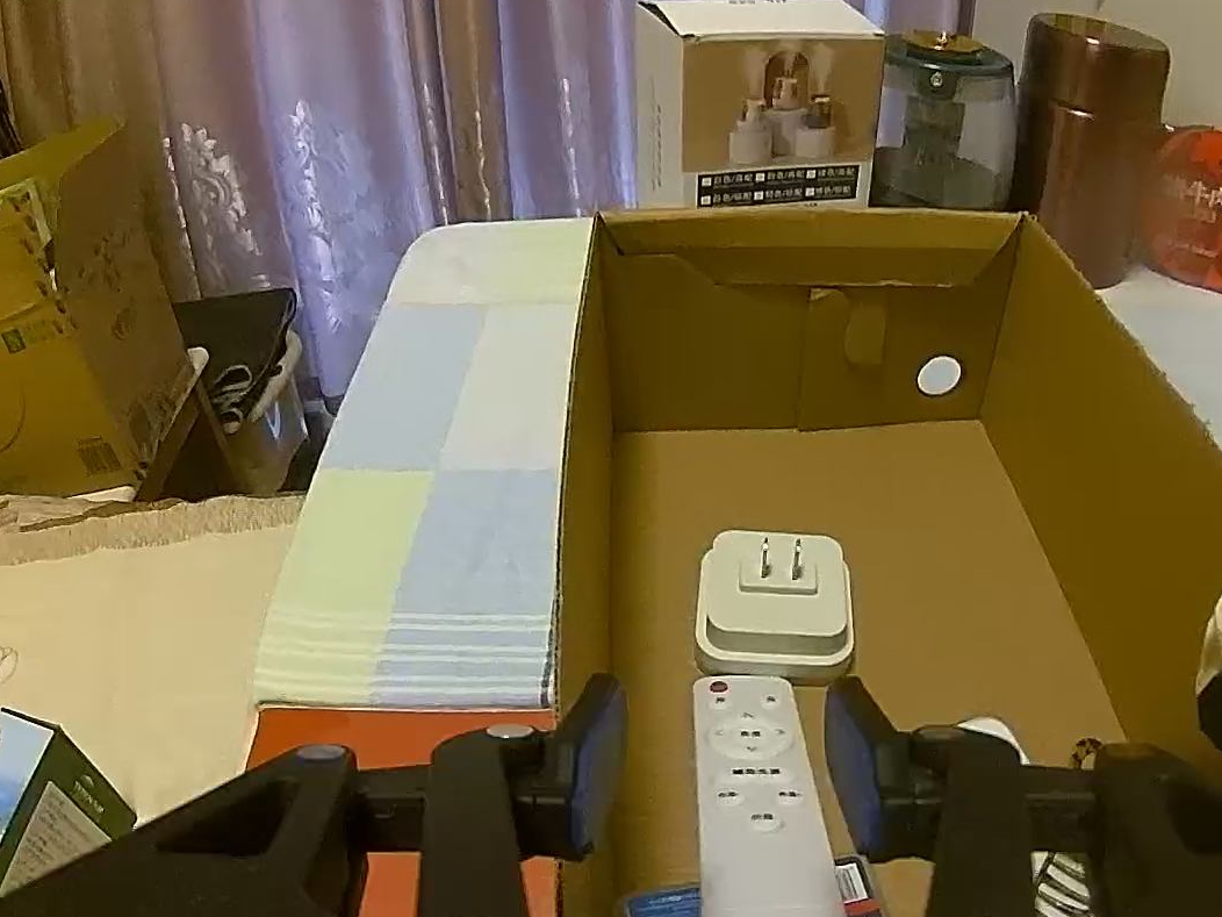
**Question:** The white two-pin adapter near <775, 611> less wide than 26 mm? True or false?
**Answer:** False

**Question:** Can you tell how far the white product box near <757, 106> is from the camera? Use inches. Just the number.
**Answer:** 19.4

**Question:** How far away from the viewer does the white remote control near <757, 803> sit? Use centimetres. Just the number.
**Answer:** 26.0

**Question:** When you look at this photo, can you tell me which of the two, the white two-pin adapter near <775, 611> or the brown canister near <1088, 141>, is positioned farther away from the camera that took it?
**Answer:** brown canister

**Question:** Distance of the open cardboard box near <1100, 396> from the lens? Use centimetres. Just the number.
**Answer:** 34.3

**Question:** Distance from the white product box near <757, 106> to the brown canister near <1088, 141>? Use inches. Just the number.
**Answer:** 9.7

